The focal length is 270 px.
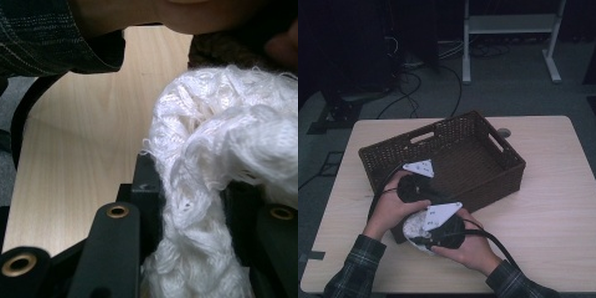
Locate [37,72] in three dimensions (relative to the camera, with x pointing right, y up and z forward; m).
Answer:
(-0.058, 0.040, 0.144)

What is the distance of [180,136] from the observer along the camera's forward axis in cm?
8.2

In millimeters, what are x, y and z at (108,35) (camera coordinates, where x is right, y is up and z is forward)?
(-22, 61, 146)

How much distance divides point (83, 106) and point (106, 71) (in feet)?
0.386

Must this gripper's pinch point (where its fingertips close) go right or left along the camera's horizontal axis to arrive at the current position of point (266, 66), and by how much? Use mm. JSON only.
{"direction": "right", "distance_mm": 32}

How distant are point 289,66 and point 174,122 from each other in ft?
0.159

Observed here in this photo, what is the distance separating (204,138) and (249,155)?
0.013 metres

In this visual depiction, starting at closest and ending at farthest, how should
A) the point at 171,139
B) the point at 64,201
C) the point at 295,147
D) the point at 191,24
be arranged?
the point at 295,147
the point at 171,139
the point at 191,24
the point at 64,201

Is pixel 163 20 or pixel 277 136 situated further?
pixel 163 20

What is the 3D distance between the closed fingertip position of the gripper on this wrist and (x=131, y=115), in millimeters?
143

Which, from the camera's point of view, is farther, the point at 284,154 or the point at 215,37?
the point at 215,37

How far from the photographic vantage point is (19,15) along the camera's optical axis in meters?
0.107

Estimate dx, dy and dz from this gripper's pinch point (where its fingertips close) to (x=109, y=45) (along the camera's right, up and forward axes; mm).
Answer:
(-34, 63, 35)

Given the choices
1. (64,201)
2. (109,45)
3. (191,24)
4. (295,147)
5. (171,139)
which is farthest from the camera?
(64,201)

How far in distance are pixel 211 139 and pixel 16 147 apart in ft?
0.642

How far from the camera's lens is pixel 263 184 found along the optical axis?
71mm

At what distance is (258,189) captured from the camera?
7.3cm

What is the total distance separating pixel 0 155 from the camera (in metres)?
0.949

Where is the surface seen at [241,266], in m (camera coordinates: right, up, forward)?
(0.026, -0.033, 0.074)

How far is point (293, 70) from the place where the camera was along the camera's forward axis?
0.094 m

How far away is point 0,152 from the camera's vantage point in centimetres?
95.8

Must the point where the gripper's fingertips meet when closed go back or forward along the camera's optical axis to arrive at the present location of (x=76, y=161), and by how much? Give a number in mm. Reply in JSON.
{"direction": "forward", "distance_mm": 101}

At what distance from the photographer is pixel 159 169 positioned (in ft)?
0.271

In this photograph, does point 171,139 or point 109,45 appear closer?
point 171,139

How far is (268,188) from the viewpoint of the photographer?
2.79 inches
